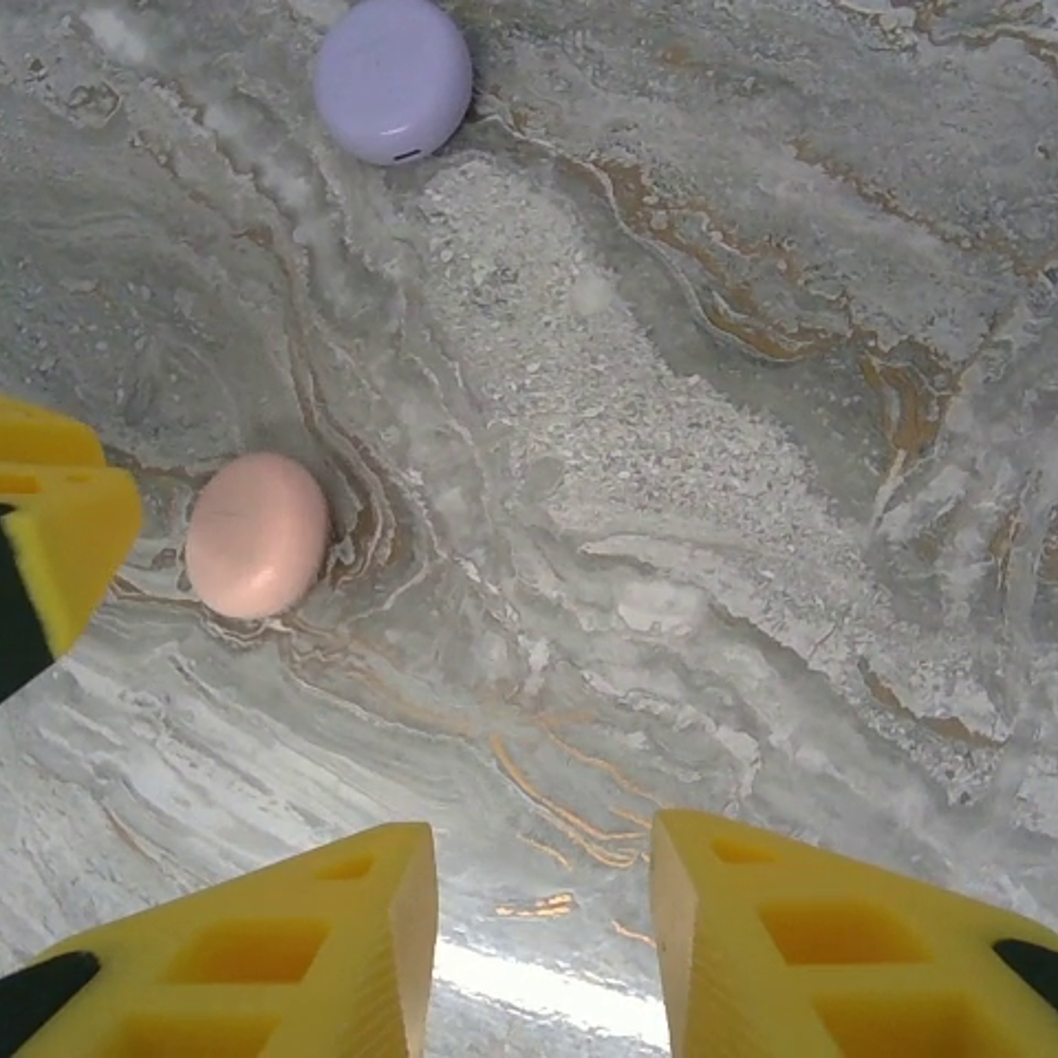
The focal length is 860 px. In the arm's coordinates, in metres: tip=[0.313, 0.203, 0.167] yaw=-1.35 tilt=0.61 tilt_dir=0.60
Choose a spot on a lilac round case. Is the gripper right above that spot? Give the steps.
Lilac round case: at (393, 60)
Spot straight below the gripper: (676, 717)
Gap right in the image: about -0.073 m
Gap up in the image: about 0.193 m
Image right, in the arm's axes = (cos(yaw), sin(yaw)) = (cos(-1.35), sin(-1.35)) = (0.219, -0.976)
Image up, in the arm's axes = (-sin(yaw), cos(yaw)) = (0.976, 0.219)
Move = gap right * image right + gap up * image up = -0.073 * (0.219, -0.976) + 0.193 * (0.976, 0.219) = (0.172, 0.114) m
New position = tip + move = (0.313, 0.203) + (0.172, 0.114) = (0.485, 0.317) m
Distance to move = sqrt(0.172^2 + 0.114^2) = 0.206 m
Lined up (within 0.02 m)? 0.206 >= 0.02, so no
